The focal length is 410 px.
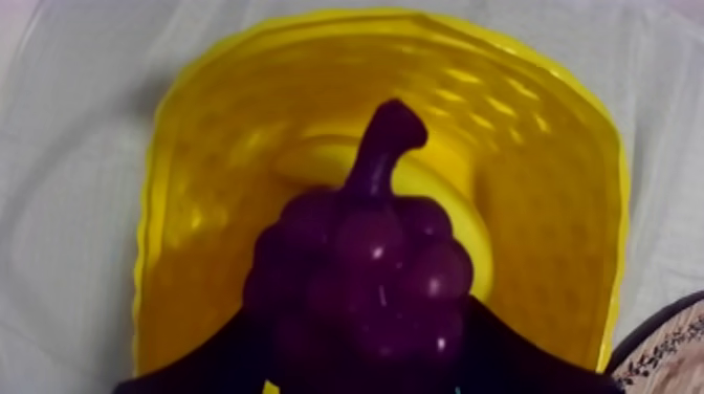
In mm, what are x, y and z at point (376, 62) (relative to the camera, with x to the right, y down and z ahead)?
(12, -65, 183)

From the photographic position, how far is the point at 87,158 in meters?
0.269

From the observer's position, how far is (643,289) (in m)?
0.240

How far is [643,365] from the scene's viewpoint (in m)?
0.226

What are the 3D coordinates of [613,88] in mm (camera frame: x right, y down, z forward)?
(196, -84, 249)

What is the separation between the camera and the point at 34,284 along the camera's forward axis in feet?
0.877

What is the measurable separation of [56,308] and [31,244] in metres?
0.060

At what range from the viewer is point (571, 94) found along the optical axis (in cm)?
15.6

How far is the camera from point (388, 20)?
0.158 m

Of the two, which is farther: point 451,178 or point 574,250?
point 451,178

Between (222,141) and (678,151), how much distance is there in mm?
325

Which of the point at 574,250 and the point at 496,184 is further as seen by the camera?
the point at 496,184

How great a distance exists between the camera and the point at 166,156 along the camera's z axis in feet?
0.514

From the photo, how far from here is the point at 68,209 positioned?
268 millimetres

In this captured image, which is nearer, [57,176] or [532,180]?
[532,180]

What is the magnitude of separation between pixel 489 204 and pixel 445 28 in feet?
0.353

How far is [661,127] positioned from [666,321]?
15.2 centimetres

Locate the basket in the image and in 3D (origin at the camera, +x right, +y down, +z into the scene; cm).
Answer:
[544,220], at (9.6, 1.0, 18.7)

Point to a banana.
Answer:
(313, 157)
